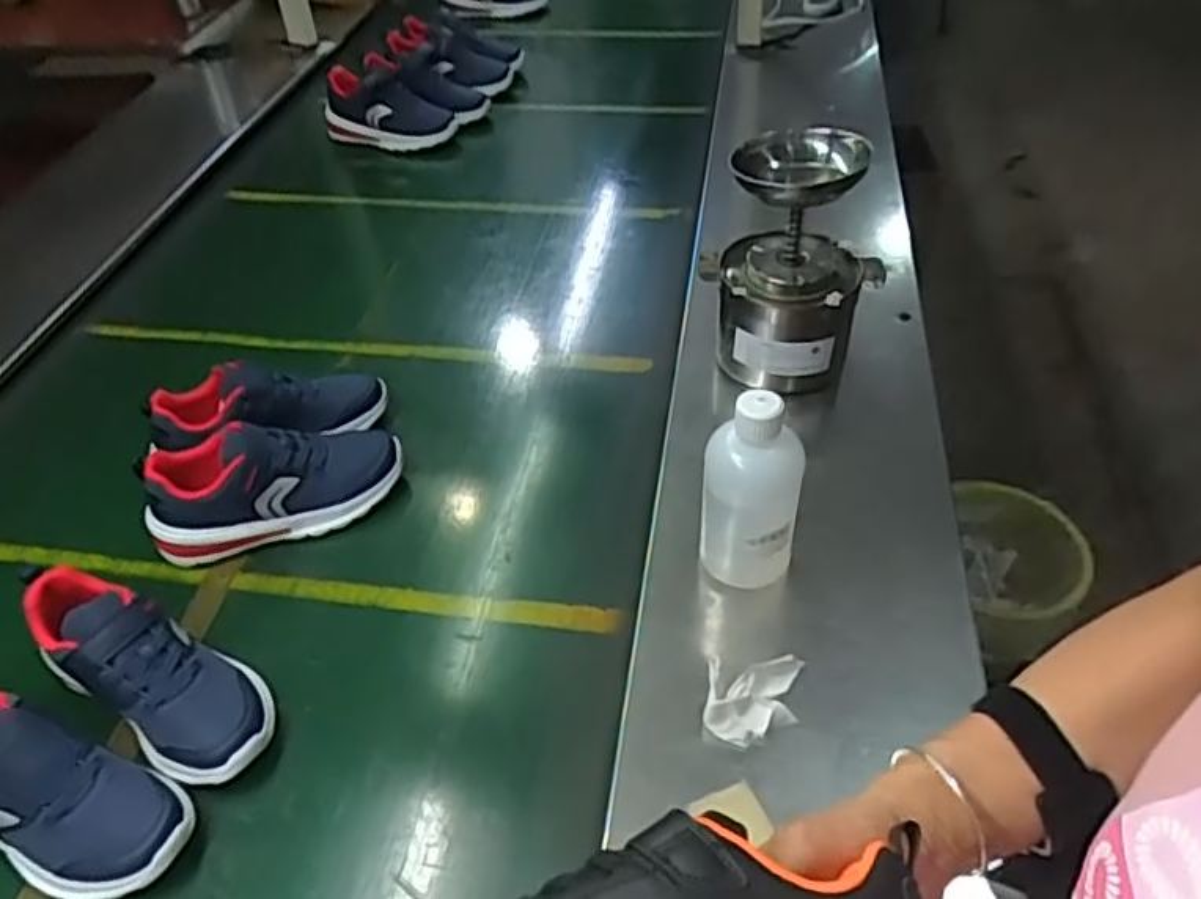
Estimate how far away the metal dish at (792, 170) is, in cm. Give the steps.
Edge pixels: (729, 168), (873, 150)
Actual size ≈ 13.8 cm
Size in the image = √((873 - 729)² + (168 - 150)²) = 145 px
Focal length ≈ 890 px
Depth = focal length · actual size / size in the image = 890 · 13.8 / 145 = 84.7 cm
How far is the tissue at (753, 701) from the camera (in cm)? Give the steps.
Edge pixels: (702, 720), (796, 720)
Actual size ≈ 7.1 cm
Size in the image = 796 - 702 = 94 px
Depth = focal length · actual size / size in the image = 890 · 7.1 / 94 = 67.2 cm
